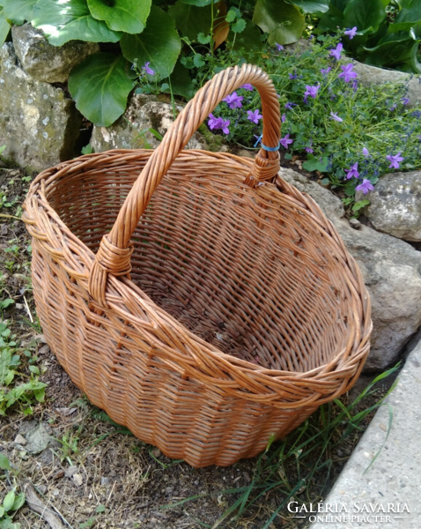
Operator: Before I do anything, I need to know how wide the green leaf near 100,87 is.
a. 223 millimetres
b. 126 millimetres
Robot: b. 126 millimetres
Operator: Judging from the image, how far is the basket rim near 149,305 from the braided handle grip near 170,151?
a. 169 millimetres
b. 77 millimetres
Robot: a. 169 millimetres
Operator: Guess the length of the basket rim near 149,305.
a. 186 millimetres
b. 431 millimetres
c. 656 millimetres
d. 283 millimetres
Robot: b. 431 millimetres
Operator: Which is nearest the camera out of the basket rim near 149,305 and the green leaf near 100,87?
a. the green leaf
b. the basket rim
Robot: b. the basket rim
